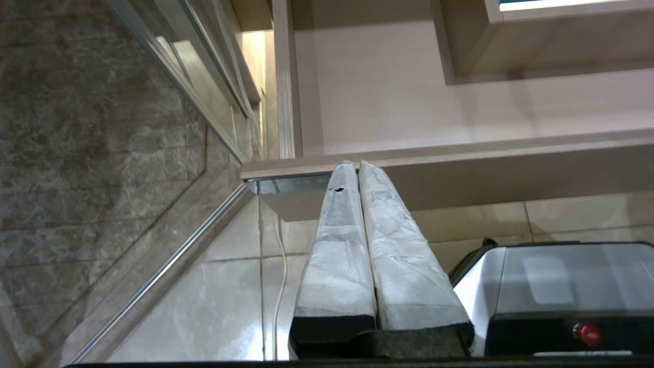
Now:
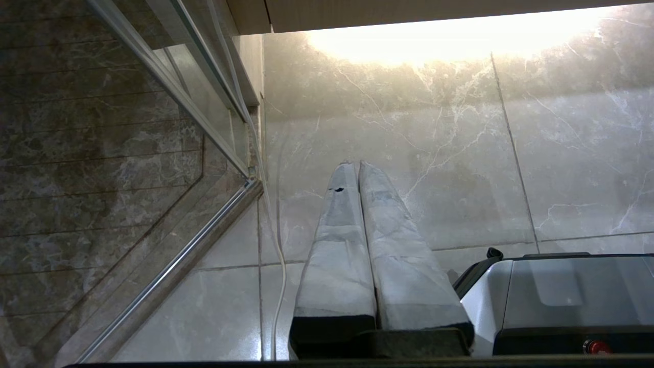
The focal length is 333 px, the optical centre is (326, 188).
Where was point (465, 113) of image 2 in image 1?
hidden
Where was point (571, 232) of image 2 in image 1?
[565, 226]
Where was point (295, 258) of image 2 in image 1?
[295, 251]
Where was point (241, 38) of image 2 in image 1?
[243, 34]
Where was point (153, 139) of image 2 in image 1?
[157, 134]
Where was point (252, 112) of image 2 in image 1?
[254, 108]
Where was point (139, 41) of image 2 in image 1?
[148, 35]
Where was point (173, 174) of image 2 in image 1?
[177, 168]
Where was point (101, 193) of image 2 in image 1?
[106, 187]
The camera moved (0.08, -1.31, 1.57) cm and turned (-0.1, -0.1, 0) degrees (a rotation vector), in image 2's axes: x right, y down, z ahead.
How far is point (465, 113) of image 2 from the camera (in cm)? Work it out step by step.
Match in image 1: hidden, so can't triangulate
Depth by eye: about 75.6 cm
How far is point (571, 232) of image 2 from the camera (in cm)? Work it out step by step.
Match in image 1: (565, 226)
Lens distortion: small
Without the rotation = (565, 226) rotated by (0.1, 0.1, 0) degrees = (566, 225)
Parallax in y = 225 - 232 = -7 px, too small to triangulate
Depth by eye: about 68.9 cm
